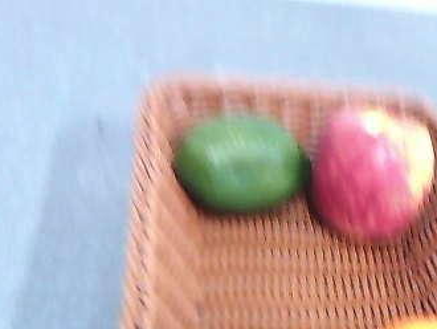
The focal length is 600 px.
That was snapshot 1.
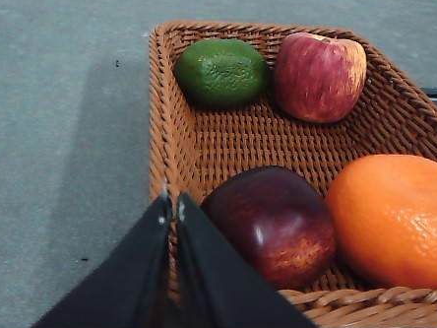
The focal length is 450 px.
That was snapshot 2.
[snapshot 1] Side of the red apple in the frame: right.
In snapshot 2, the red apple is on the right.
